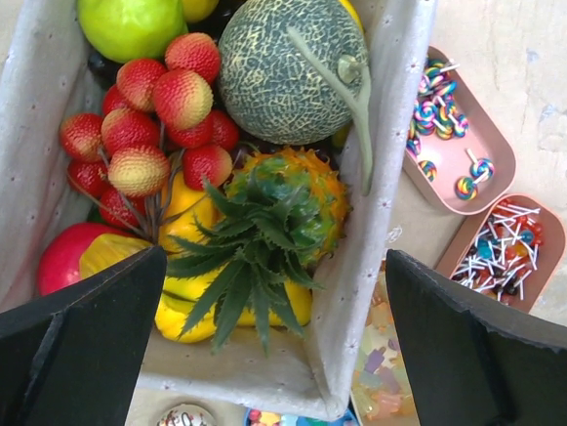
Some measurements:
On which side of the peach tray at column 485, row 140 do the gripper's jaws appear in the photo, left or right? left
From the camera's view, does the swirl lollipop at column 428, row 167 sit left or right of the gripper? right
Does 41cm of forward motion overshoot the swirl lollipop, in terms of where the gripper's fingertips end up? yes
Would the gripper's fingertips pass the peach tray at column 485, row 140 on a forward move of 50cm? yes
